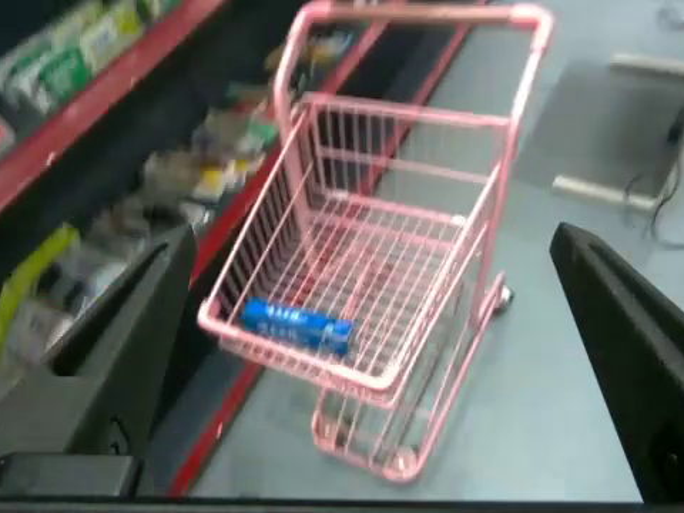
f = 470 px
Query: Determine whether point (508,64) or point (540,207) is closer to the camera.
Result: point (540,207)
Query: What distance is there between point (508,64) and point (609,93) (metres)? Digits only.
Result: 0.40
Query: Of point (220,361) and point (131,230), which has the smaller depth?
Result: point (131,230)
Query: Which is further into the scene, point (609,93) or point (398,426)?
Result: point (609,93)
